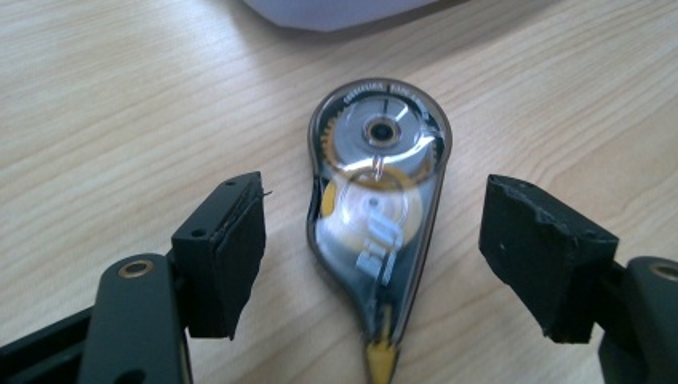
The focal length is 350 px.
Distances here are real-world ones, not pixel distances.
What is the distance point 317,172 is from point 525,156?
0.278ft

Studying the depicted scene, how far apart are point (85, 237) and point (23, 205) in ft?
0.09

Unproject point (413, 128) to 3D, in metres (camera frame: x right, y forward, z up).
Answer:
(0.022, 0.102, 0.019)

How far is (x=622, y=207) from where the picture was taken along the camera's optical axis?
123 mm

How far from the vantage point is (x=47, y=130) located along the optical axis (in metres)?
0.13

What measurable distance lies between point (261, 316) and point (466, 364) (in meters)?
0.06

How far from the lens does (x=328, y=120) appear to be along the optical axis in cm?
10.6

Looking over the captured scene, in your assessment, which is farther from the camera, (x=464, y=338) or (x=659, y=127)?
(x=659, y=127)

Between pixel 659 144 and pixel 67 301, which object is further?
pixel 659 144

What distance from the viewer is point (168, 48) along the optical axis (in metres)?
0.16

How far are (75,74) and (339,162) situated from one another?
0.426 feet

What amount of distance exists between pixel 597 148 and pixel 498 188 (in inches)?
3.10

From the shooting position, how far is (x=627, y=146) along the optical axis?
0.14 m

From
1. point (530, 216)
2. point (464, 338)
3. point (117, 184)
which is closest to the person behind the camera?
point (530, 216)

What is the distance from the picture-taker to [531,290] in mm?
75

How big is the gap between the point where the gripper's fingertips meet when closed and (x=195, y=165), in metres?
0.07

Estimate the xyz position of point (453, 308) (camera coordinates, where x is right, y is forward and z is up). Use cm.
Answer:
(3.5, 10.6, -3.6)

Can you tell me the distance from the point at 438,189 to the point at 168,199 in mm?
91

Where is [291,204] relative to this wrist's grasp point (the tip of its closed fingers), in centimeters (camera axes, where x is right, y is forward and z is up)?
(-2.6, 1.0, -0.2)

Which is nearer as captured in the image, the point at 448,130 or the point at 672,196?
the point at 448,130

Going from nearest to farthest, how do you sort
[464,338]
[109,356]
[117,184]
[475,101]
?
[109,356], [464,338], [117,184], [475,101]

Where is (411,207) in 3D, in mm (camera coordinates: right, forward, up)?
(19, 92, -4)

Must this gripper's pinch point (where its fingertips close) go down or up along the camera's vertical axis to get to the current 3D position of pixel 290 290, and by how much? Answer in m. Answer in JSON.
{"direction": "down", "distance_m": 0.029}

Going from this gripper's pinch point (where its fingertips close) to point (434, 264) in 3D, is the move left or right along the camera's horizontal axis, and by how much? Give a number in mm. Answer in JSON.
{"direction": "right", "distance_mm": 21}

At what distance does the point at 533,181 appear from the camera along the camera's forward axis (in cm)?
12.8

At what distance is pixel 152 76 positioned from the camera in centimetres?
14.8

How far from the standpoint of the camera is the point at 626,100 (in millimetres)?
147
